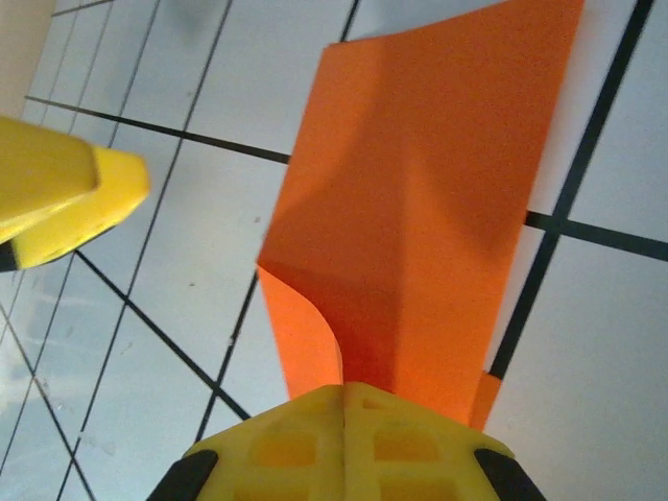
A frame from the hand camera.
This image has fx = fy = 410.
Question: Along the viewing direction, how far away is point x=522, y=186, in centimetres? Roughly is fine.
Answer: 11 cm.

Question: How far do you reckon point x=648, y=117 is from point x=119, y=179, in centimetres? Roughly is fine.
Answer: 17 cm.

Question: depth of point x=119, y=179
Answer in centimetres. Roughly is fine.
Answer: 16 cm.

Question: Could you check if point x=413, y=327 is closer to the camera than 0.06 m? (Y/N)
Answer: N.

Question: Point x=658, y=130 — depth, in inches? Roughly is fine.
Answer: 4 in.

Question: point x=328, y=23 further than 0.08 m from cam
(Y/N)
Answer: Y.

